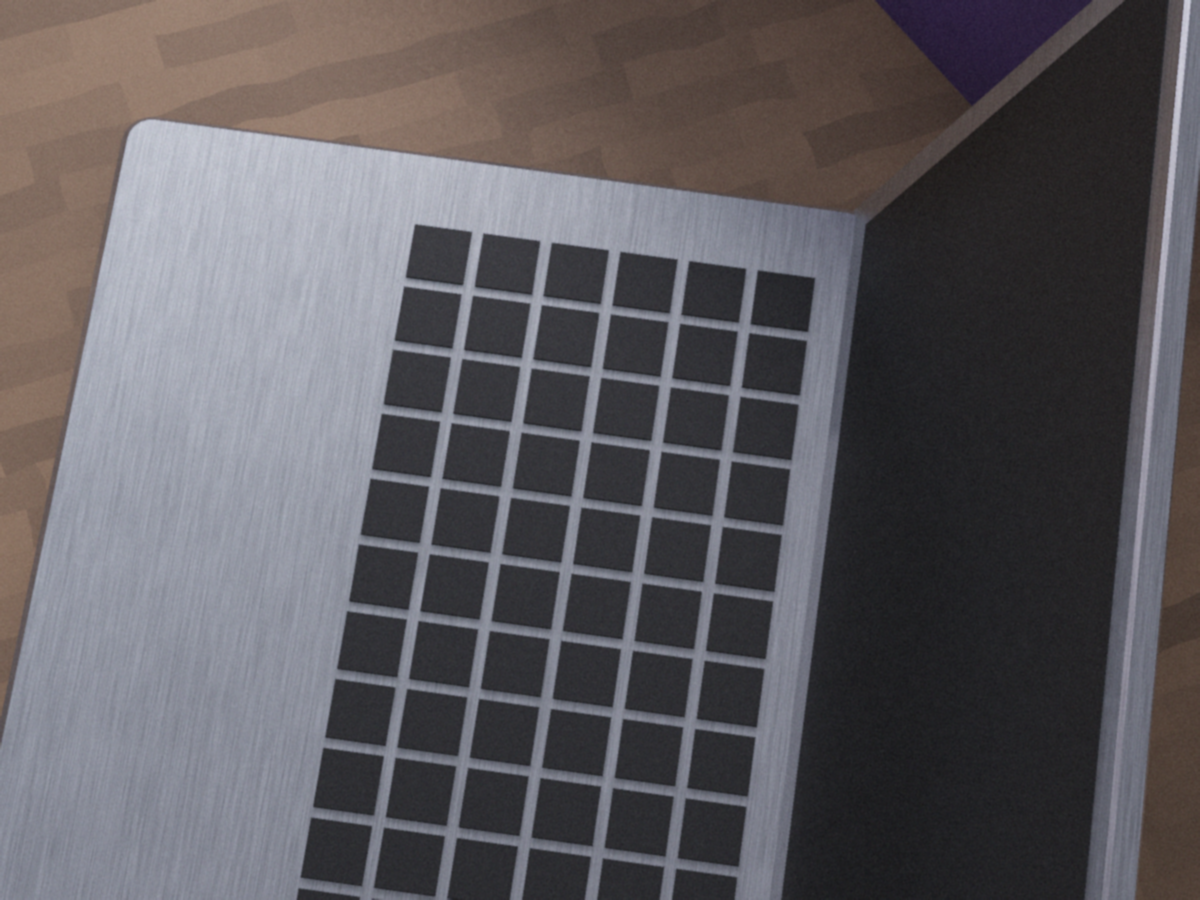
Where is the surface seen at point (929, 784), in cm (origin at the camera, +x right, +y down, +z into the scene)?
(7.8, 7.9, 88.9)

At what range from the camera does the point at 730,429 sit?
1.018 metres

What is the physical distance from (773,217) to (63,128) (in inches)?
7.92

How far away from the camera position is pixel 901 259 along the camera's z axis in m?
0.998

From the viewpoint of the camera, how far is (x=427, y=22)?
107.6 centimetres

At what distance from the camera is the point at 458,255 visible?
3.394 feet

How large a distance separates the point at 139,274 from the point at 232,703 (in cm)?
12.6

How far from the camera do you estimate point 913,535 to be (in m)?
0.939

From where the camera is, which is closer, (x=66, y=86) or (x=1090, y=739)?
(x=1090, y=739)

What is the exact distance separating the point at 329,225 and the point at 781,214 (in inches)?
4.90

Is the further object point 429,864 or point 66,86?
point 66,86

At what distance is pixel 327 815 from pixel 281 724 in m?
0.028

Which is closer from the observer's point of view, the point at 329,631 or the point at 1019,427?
the point at 1019,427

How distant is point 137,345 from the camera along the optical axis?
1.024m

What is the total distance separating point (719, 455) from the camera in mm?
1015

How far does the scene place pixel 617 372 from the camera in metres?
1.023

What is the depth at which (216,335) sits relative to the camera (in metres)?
1.025

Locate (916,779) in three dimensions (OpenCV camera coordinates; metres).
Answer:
(0.075, 0.078, 0.897)

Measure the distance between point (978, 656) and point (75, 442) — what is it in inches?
10.58

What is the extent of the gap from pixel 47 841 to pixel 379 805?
8.6 centimetres

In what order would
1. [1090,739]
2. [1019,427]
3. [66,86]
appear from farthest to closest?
[66,86]
[1019,427]
[1090,739]

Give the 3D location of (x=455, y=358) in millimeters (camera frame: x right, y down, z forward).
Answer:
(-39, -25, 1024)

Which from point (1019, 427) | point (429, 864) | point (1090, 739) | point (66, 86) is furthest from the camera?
point (66, 86)
